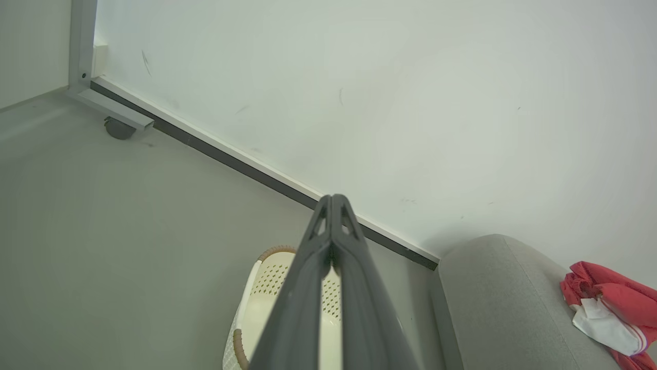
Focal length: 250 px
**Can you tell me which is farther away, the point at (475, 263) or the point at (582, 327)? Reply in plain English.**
Looks like the point at (475, 263).

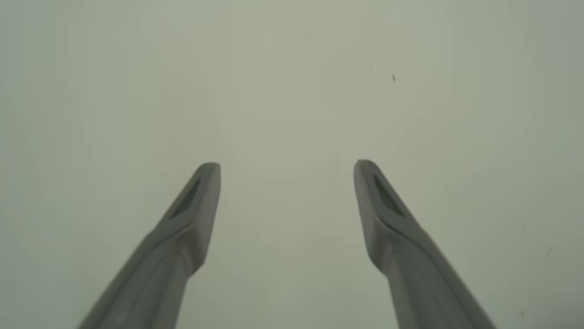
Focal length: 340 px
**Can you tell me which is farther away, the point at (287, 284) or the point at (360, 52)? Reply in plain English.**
Looks like the point at (287, 284).

